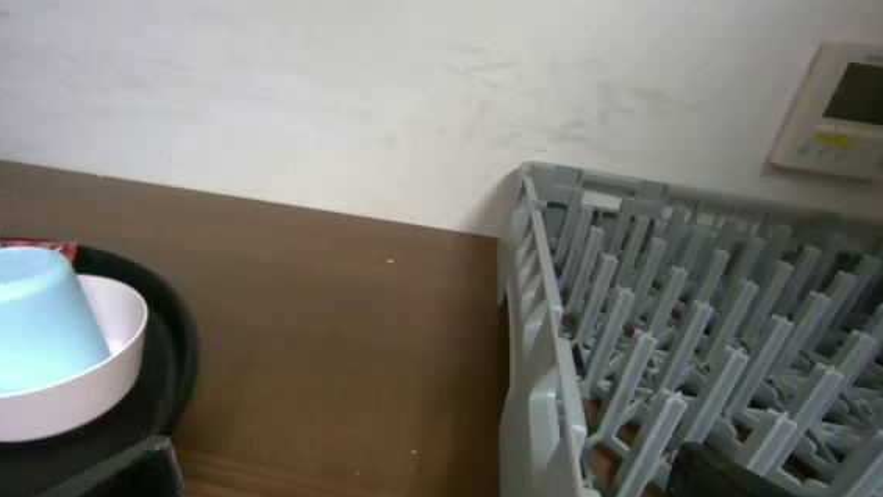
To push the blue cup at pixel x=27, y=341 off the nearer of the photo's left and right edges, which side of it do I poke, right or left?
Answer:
right
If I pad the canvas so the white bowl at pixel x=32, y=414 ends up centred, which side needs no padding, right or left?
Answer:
right
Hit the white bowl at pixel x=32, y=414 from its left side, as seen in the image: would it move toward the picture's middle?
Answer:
yes
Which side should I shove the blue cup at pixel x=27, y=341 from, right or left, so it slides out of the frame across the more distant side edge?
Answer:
left
